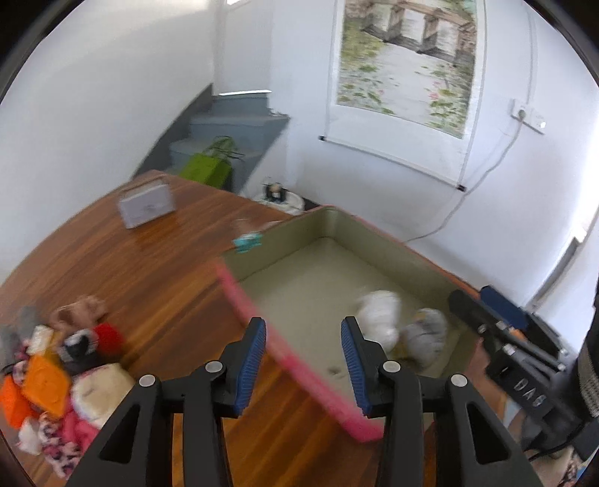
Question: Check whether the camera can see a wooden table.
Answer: yep

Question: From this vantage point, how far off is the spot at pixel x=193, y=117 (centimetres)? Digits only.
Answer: 147.4

